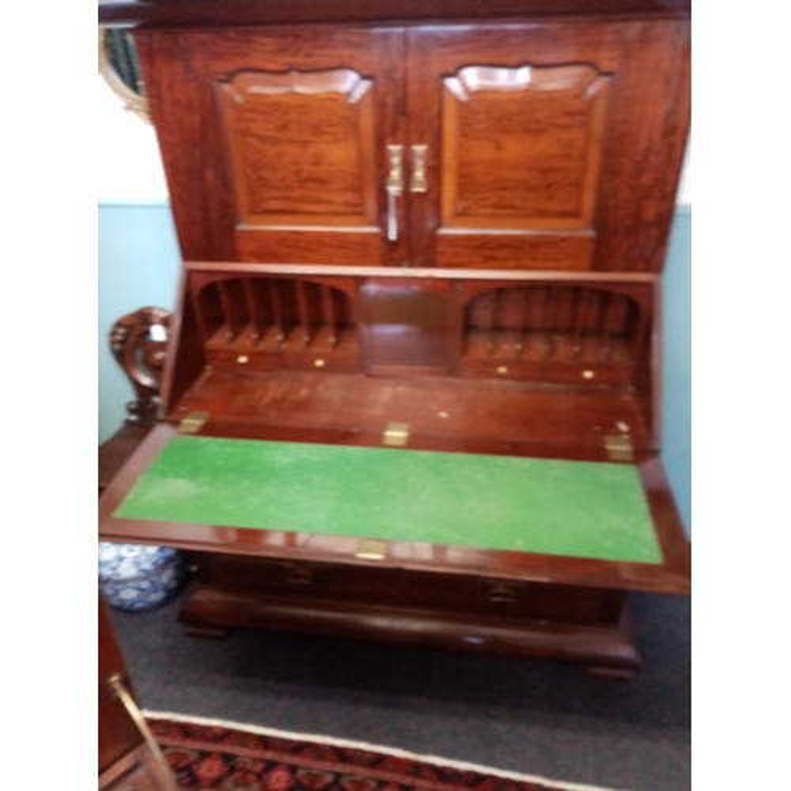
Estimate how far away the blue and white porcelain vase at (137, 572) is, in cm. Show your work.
Endpoints: (97, 572), (186, 572)
Actual size ≈ 24.1 cm
Size in the image = 186 - 97 = 89 px
Focal length ≈ 630 px
Depth = focal length × actual size / size in the image = 630 × 24.1 / 89 = 170.6 cm
